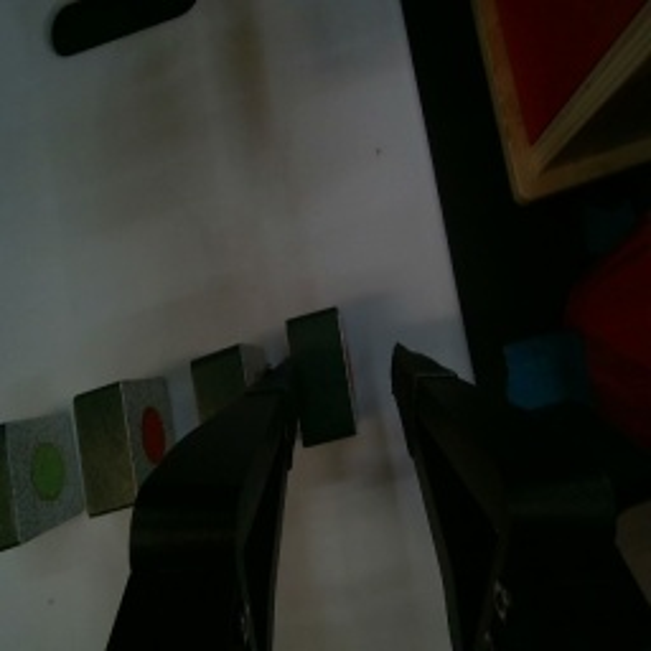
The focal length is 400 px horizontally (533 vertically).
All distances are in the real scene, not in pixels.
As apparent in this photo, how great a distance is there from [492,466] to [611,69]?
8.8 centimetres

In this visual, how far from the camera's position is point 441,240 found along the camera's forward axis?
0.18 m

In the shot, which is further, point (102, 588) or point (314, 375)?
point (102, 588)

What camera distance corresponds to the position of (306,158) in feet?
0.60

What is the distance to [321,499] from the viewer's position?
0.580 ft

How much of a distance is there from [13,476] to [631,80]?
217 millimetres

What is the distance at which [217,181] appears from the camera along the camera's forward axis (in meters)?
0.18

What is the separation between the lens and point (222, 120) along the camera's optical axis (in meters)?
0.18

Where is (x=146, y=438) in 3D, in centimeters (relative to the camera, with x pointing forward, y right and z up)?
(15.3, -7.0, -3.3)

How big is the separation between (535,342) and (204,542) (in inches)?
6.05

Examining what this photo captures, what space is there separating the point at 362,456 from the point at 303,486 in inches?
1.10

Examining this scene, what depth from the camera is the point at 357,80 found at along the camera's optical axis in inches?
7.17

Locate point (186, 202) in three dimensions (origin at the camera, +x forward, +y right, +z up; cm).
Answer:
(18.5, -6.6, 4.3)

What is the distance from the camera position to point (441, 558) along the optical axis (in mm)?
109

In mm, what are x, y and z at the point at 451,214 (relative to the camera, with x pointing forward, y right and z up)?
(177, 55, 37)

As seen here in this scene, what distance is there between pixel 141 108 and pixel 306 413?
13.8 centimetres

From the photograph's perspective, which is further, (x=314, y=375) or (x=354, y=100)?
(x=354, y=100)

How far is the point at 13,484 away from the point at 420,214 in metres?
0.18

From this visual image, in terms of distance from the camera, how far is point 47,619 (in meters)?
0.18

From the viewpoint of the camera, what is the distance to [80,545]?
18.3cm

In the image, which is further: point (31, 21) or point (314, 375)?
point (31, 21)
